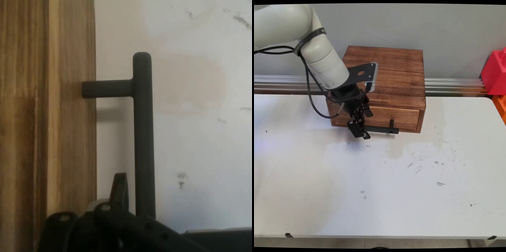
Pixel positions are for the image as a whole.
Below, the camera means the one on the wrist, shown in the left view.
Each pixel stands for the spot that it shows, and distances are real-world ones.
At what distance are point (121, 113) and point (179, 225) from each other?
4.73 inches

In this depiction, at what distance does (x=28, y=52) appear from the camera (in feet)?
0.620

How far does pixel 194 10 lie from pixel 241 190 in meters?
0.181

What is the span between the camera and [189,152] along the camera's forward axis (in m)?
0.301

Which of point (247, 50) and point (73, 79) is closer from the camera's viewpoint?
point (73, 79)

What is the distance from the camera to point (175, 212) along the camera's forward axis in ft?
0.974

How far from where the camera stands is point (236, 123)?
299 millimetres

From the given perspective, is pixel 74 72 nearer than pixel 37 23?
No

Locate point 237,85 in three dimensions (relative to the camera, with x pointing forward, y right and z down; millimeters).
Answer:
(303, 107, -39)

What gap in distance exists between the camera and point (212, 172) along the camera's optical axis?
297mm

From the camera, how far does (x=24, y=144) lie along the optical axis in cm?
18.2

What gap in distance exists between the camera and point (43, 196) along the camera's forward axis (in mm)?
183

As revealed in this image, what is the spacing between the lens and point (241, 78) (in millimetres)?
303

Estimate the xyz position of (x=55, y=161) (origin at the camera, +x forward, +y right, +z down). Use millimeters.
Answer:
(187, -41, 21)

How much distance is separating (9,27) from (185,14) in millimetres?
187

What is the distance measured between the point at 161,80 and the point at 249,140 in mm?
101

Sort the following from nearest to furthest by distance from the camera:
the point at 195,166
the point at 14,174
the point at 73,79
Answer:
the point at 14,174 < the point at 73,79 < the point at 195,166
